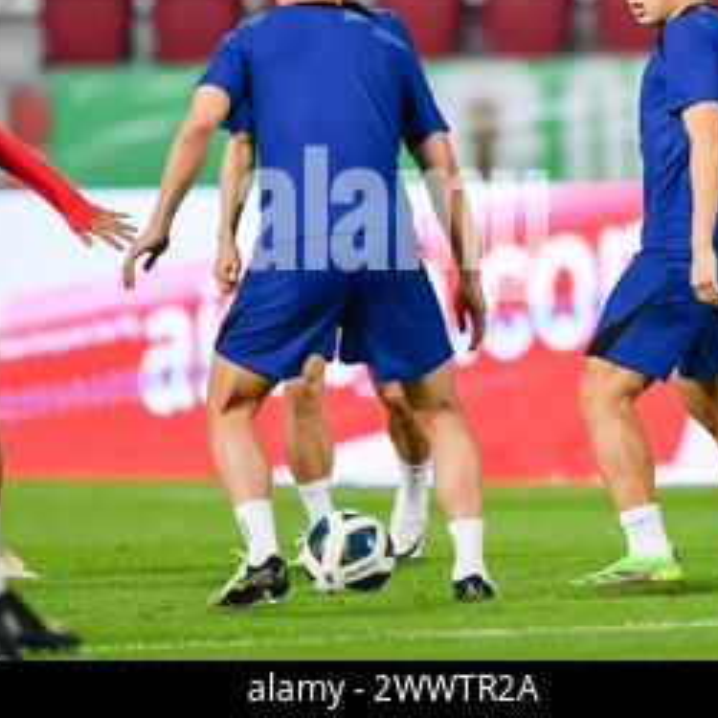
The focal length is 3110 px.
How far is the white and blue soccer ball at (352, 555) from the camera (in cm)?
896.1
